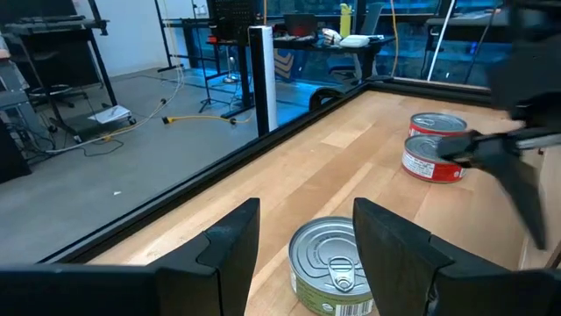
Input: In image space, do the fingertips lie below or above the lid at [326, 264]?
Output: above
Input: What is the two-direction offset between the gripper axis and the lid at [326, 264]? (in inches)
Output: right 1.0in / down 4.0in
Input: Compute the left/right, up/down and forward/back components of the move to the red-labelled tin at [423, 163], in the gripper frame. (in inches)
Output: right 6.8in / down 2.9in / forward 9.9in
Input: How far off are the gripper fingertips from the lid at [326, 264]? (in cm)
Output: around 13.7cm
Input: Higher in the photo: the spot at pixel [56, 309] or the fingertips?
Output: the fingertips
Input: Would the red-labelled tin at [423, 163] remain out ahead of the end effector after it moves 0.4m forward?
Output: no
